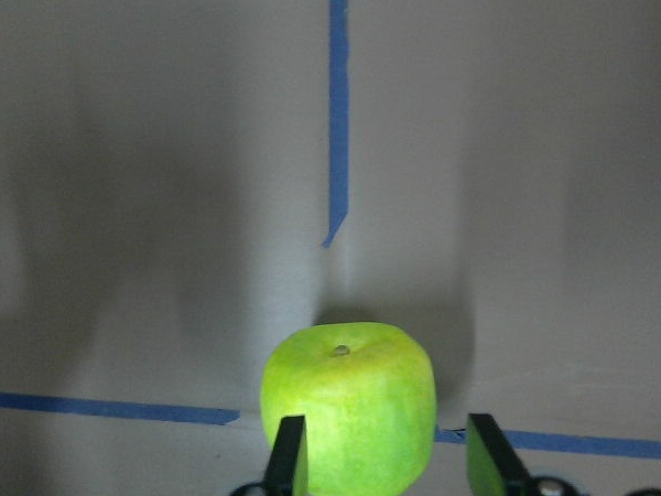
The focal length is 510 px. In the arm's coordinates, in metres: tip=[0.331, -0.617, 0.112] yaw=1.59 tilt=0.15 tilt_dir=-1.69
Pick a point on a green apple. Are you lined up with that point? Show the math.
Green apple: at (359, 379)
Where the gripper would land: (395, 385)
Offset right in the image ≈ -0.015 m
Offset up in the image ≈ 0.002 m
Image right, in the arm's axes = (cos(yaw), sin(yaw)) = (cos(1.59), sin(1.59)) = (-0.019, 1.000)
Image up, in the arm's axes = (-sin(yaw), cos(yaw)) = (-1.000, -0.019)
Move = offset right · image right + offset up · image up = -0.015 · (-0.019, 1.000) + 0.002 · (-1.000, -0.019) = (-0.002, -0.015) m
New position = tip + move = (0.331, -0.617) + (-0.002, -0.015) = (0.329, -0.632) m
Length of the move = √((-0.002)² + (-0.015)²) = 0.015 m
Lined up (within 0.02 m)? 0.015 < 0.02, so yes
